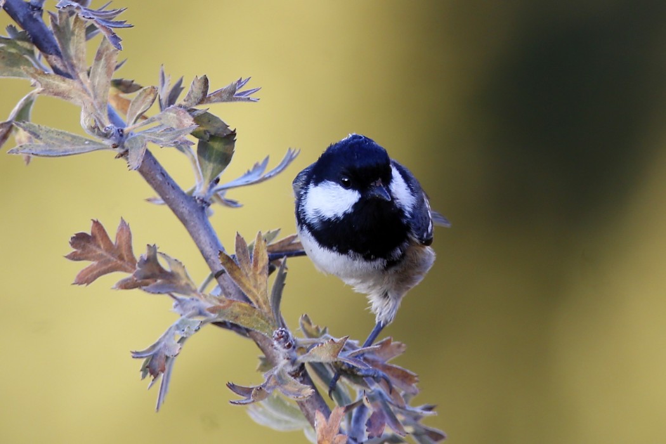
Taking depth into account, the bird at [365, 224] and the branch at [209, 254] are 3.5 in apart.
The span of the bird from edge to edge is 1.6 in.
Measured from the camera, the bird is 12.1 in away.
Relative to the camera, the branch at [209, 254] sits at a depth of 8.8 in.
